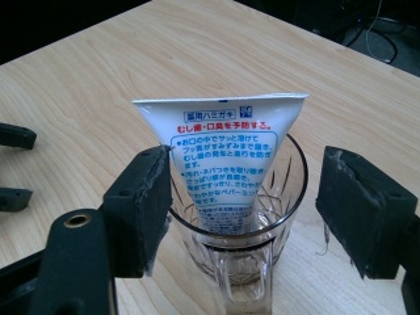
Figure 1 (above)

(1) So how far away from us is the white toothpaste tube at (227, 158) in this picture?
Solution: 11.3 cm
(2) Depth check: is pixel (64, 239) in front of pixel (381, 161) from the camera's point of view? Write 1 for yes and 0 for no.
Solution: 1
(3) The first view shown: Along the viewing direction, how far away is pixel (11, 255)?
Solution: 23.8 cm
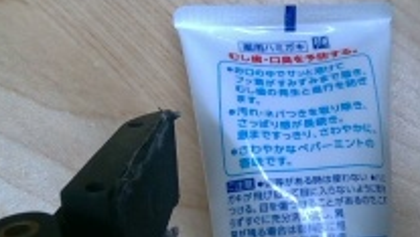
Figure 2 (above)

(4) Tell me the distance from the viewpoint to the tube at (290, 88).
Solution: 11.2 cm
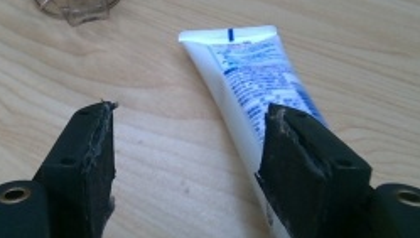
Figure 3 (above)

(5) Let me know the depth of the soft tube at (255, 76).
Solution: 17.9 cm
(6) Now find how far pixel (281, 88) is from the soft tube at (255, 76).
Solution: 1.3 cm
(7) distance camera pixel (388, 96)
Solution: 22.0 cm
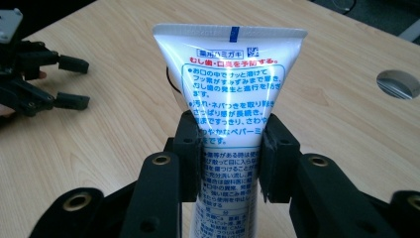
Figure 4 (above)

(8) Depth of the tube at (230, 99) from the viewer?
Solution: 8.5 cm
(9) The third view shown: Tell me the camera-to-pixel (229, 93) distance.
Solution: 17.8 cm
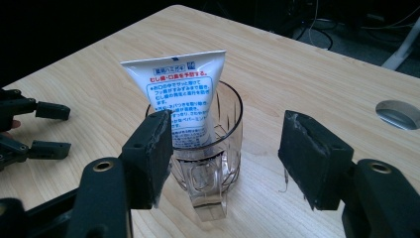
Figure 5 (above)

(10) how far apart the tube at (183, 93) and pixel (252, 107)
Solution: 18.1 cm
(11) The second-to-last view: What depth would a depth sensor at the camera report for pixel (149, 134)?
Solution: 28.2 cm
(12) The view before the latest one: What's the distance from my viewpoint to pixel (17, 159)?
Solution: 28.4 cm
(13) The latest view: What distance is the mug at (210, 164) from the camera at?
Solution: 15.9 cm
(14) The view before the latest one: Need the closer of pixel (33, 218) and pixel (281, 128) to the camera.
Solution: pixel (281, 128)
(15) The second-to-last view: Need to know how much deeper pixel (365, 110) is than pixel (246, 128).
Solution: 18.0 cm
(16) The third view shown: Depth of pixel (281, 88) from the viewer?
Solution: 17.4 cm
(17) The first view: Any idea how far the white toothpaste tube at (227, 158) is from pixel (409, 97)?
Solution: 29.8 cm
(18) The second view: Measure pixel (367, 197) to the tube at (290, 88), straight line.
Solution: 3.3 cm
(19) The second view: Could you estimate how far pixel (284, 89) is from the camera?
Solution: 11.2 cm
